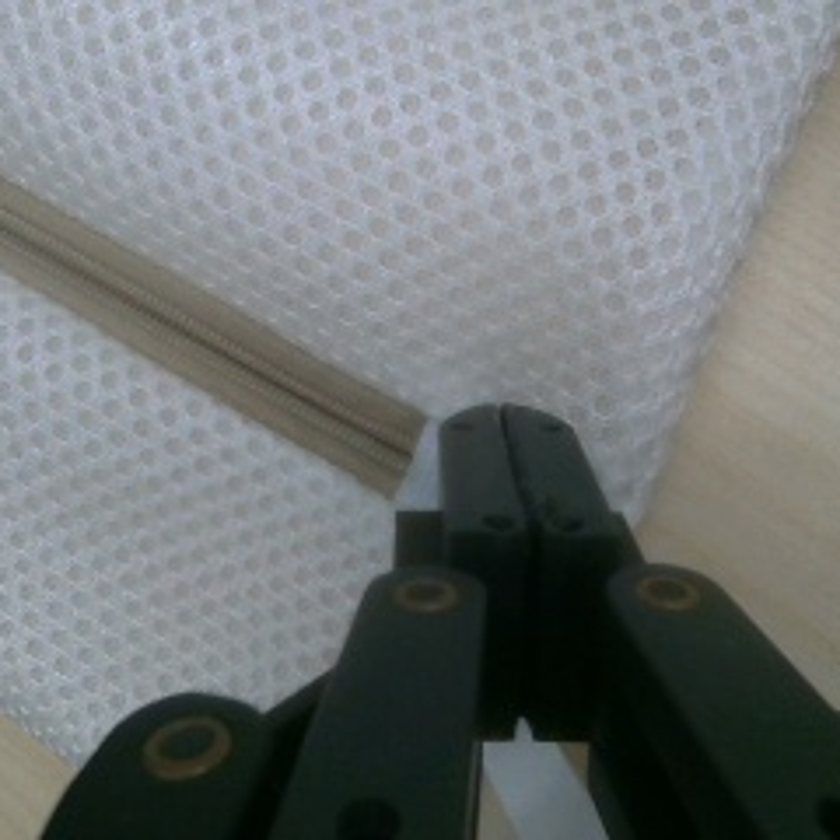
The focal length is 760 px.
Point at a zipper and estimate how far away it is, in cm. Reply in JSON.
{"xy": [330, 411], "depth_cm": 10.1}
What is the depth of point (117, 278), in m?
0.128
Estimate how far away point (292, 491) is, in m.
0.098
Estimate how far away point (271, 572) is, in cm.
9.9
